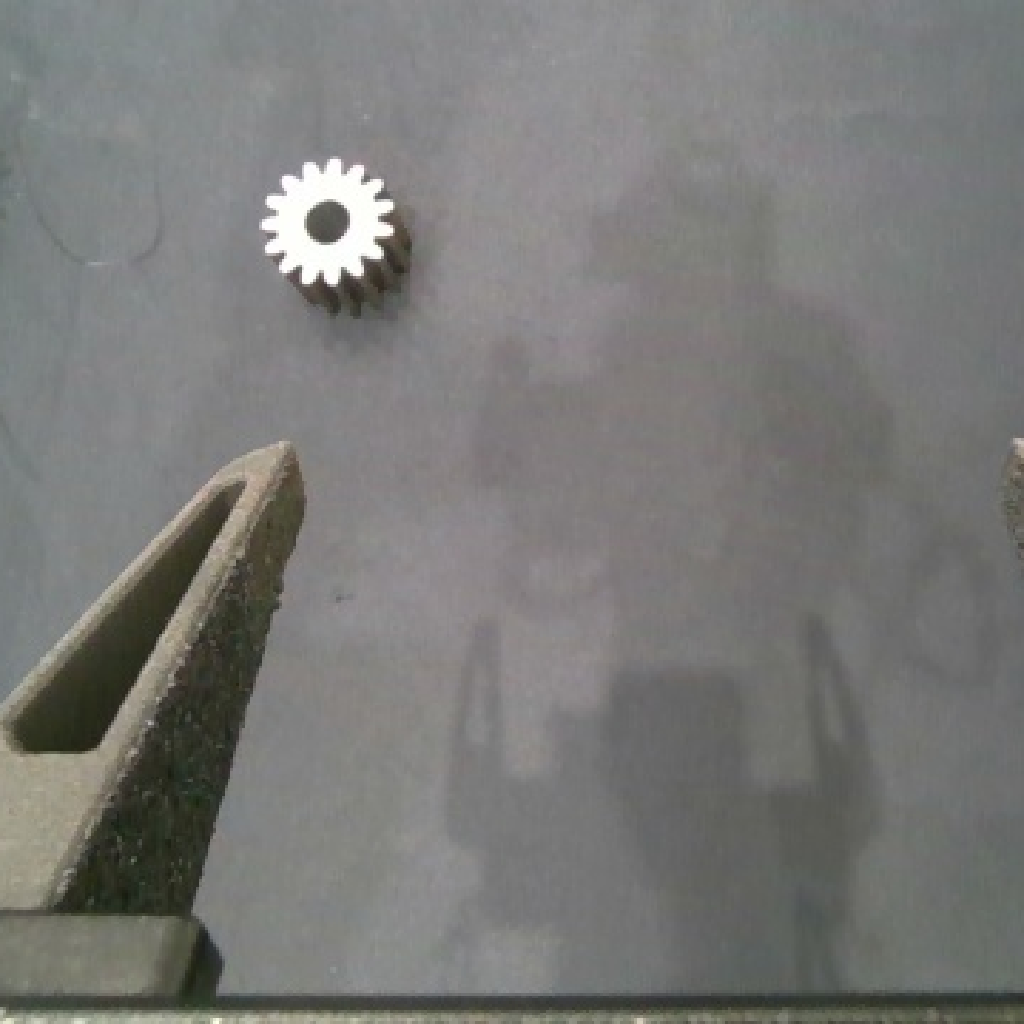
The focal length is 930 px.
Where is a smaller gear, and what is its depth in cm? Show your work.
Pixel: (339, 243)
Endpoints: (283, 179), (392, 288)
Size in pixels = √((392 − 283)² + (288 − 179)²) = 154 px
Actual size ≈ 4.7 cm
Distance = focal length × actual size ÷ size in pixels = 930 × 4.7 ÷ 154 = 28.4 cm
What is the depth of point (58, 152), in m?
0.325
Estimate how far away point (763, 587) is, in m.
0.288
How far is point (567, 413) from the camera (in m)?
0.300
